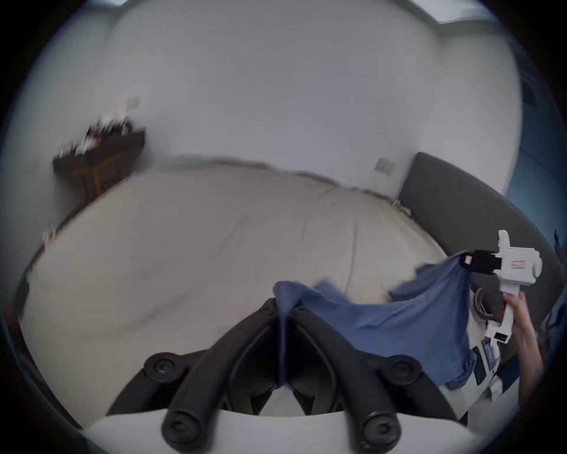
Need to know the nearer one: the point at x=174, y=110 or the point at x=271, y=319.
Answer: The point at x=271, y=319 is nearer.
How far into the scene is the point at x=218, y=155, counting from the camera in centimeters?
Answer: Maybe 112.1 cm.
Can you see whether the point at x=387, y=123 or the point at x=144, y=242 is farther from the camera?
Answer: The point at x=387, y=123 is the farther one.
